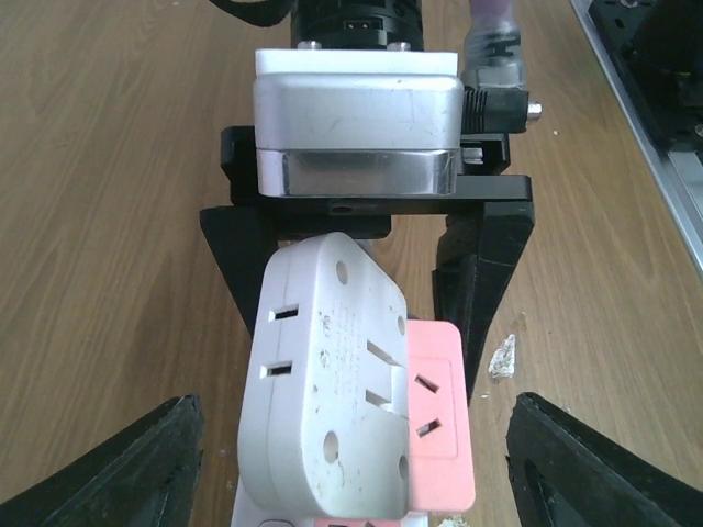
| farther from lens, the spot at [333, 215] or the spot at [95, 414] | the spot at [95, 414] |
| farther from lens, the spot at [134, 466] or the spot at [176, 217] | the spot at [176, 217] |
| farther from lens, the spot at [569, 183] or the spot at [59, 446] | the spot at [569, 183] |
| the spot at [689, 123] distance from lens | 32.6 cm |
